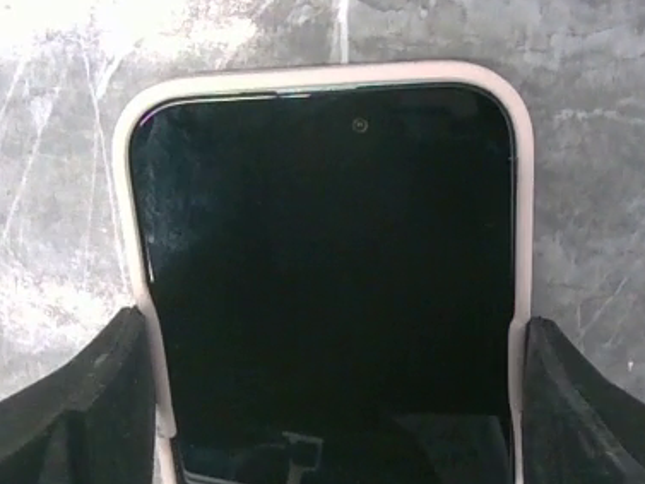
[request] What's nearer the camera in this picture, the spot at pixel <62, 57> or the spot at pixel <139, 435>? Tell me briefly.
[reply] The spot at pixel <139, 435>.
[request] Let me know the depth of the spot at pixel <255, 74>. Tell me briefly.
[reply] Its depth is about 13.9 cm.
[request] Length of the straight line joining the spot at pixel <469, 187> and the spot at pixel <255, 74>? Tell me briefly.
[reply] It comes to 4.5 cm.
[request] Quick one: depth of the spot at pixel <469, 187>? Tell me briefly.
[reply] Around 13.5 cm.
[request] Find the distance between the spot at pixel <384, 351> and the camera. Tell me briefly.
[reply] Roughly 14.6 cm.
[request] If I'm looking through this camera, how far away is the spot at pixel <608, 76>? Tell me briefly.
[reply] Maybe 13.5 cm.
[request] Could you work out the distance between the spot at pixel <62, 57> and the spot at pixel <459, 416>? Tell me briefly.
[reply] I get 10.4 cm.
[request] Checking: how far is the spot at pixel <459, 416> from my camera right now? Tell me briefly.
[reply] The camera is 14.9 cm from the spot at pixel <459, 416>.
